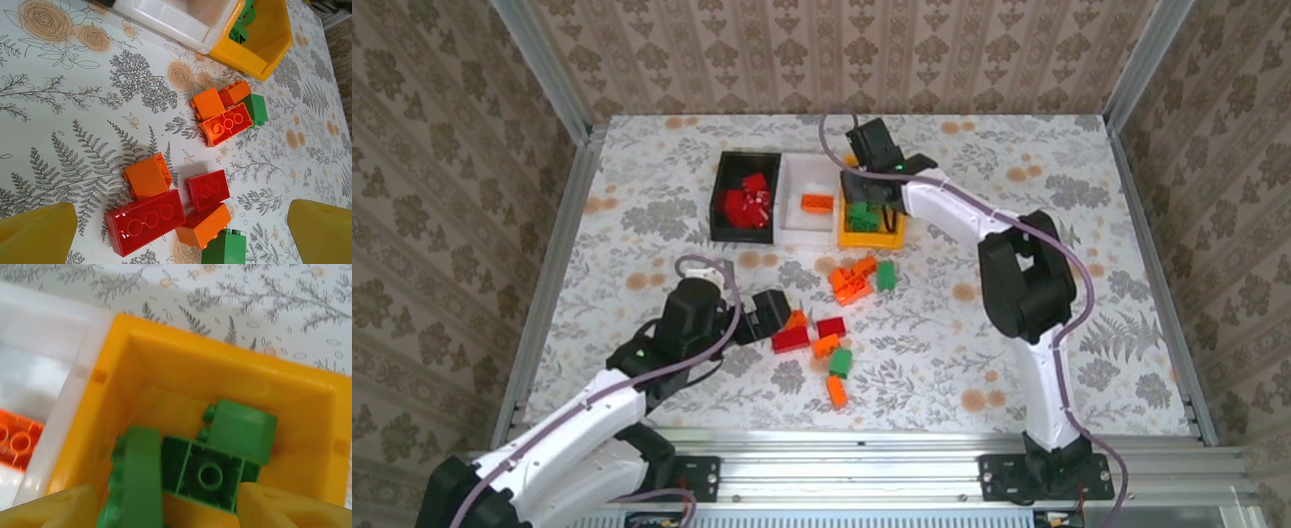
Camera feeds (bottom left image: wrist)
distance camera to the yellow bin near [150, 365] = 15.5 centimeters.
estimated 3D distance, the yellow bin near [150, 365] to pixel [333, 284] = 19.0 centimeters.
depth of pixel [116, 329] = 12.3 centimeters.
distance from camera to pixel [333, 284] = 23.2 centimeters.
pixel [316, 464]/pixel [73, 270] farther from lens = Pixel [73, 270].
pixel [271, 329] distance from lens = 21.7 centimeters.
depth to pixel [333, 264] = 23.8 centimeters.
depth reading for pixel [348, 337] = 21.9 centimeters.
